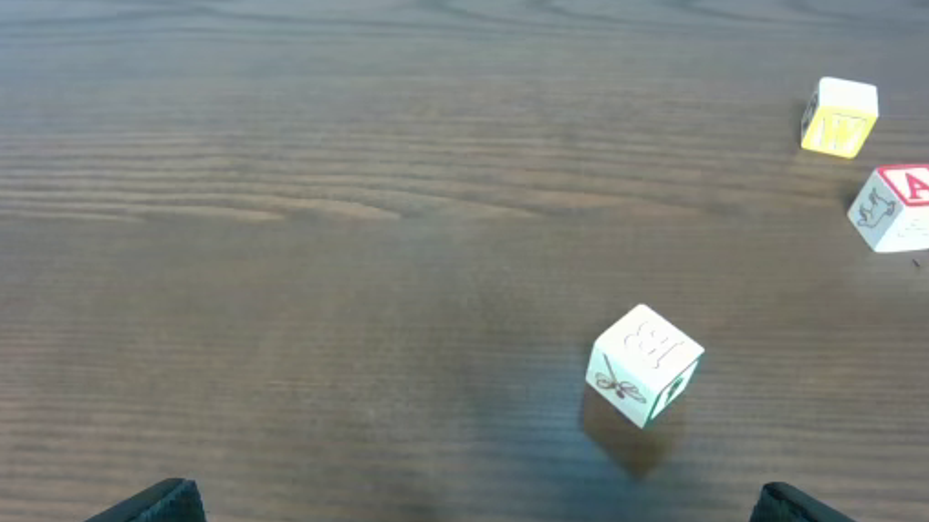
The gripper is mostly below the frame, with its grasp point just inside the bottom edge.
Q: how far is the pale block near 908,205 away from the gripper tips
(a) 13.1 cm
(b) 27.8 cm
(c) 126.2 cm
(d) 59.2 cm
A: (b) 27.8 cm
